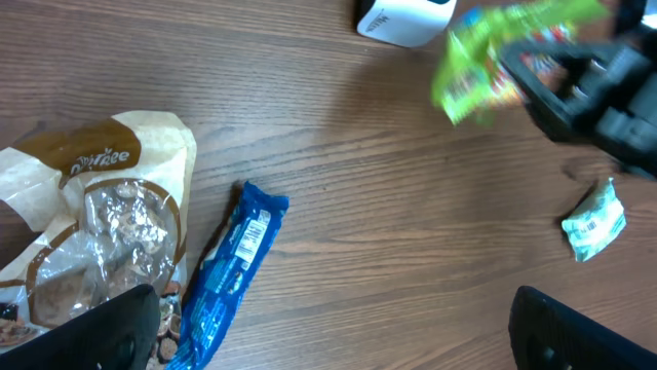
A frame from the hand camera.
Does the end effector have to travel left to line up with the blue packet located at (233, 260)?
yep
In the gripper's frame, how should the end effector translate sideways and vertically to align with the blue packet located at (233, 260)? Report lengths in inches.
left 3.3 and down 4.5
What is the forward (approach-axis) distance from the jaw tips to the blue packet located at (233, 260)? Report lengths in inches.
6.4
